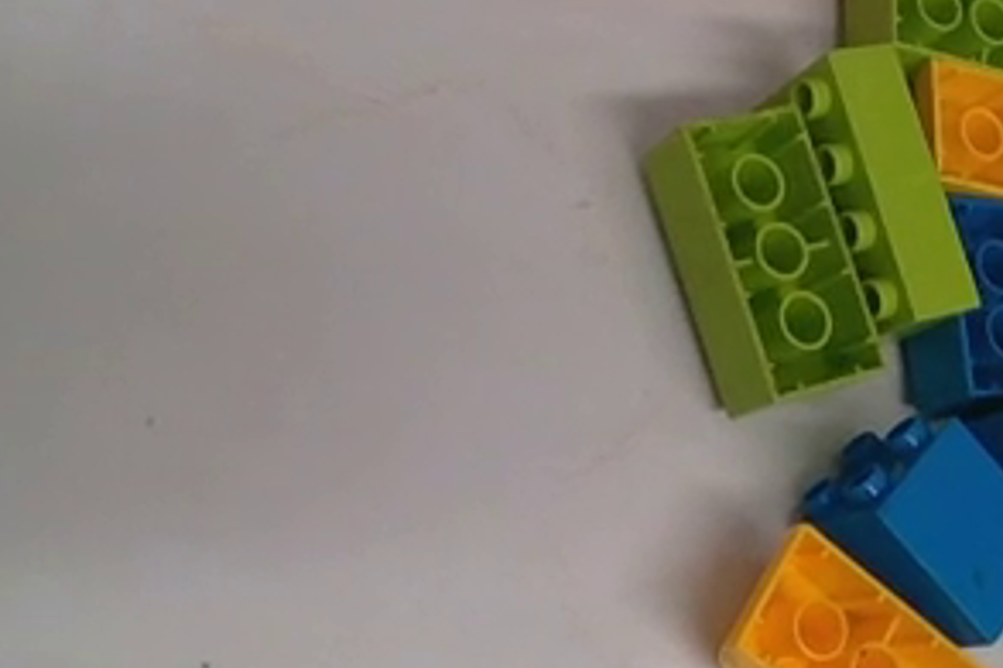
Question: If x-coordinates increased from the right edge toward the left edge, would the lime green brick at [741, 200] have a higher x-coordinate than the blue brick at [915, 501]?
Answer: Yes

Question: If I'm looking into the lens and want the lime green brick at [741, 200] moved next to the blue brick at [915, 501], do I move it to my right or left?
Answer: Left

